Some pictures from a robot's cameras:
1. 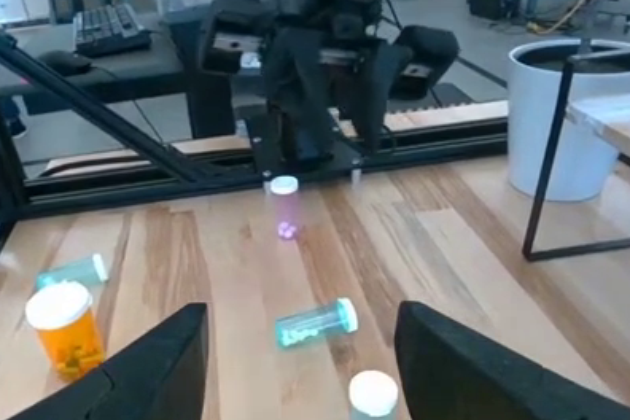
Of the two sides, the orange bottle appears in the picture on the left.
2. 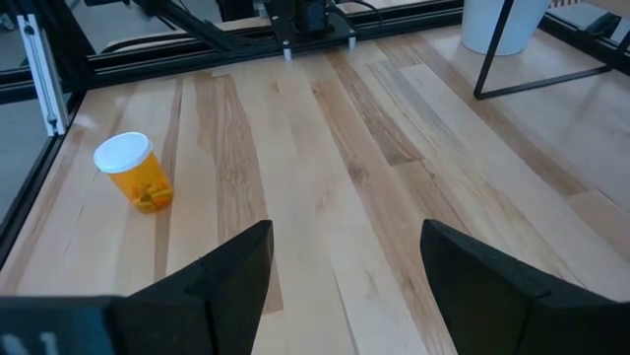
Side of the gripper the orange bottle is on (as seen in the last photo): left
